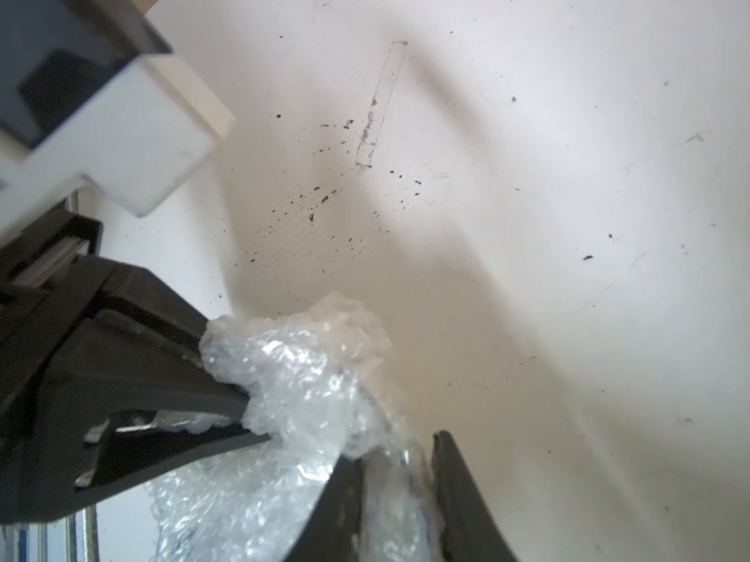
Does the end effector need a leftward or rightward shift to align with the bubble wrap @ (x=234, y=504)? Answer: That's left.
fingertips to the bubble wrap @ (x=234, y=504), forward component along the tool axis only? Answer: About 0.3 inches, forward only.
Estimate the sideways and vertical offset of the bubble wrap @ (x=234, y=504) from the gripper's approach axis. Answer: Move the gripper 2.3 inches left and 1.4 inches down.
